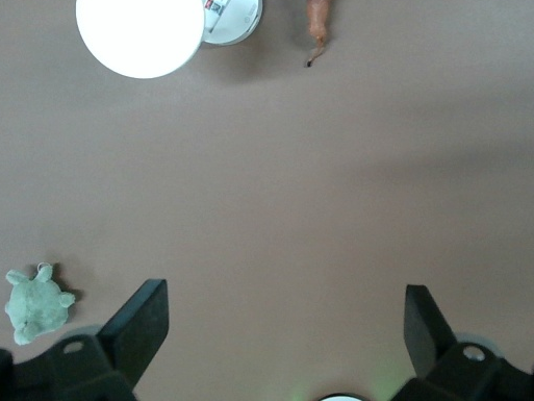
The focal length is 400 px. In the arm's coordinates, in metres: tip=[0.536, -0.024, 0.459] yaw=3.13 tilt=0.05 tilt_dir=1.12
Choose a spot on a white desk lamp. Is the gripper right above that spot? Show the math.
White desk lamp: at (146, 10)
Going straight down, the gripper lands at: (312, 155)
Error right in the image ≈ -0.148 m
Error up in the image ≈ 0.171 m
Image right, in the arm's axes = (cos(yaw), sin(yaw)) = (cos(3.13), sin(3.13)) = (-1.000, 0.012)
Image up, in the arm's axes = (-sin(yaw), cos(yaw)) = (-0.012, -1.000)
Move = error right × image right + error up × image up = -0.148 × (-1.000, 0.012) + 0.171 × (-0.012, -1.000) = (0.146, -0.173) m
New position = tip + move = (0.536, -0.024) + (0.146, -0.173) = (0.682, -0.197) m
Distance to move = √(0.146² + (-0.173)²) = 0.226 m
Lined up (within 0.02 m)? 0.226 ≥ 0.02, so no
